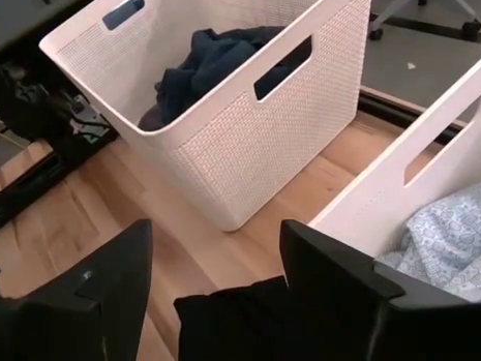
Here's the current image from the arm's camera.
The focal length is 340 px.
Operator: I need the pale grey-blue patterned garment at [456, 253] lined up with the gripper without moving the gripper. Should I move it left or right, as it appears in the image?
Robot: Left.
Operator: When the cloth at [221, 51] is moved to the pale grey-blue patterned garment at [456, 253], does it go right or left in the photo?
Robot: Right.
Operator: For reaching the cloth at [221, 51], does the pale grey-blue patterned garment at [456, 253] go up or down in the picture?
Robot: Up.
